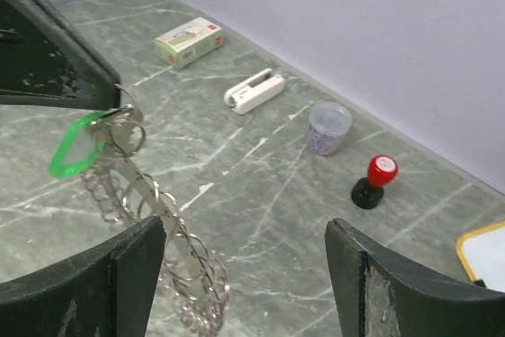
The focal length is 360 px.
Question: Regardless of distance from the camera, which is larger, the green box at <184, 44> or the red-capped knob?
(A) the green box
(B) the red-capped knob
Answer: (A)

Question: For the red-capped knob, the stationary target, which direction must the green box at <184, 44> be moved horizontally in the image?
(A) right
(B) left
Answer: (A)

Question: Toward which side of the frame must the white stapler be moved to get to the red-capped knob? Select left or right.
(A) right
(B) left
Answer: (A)

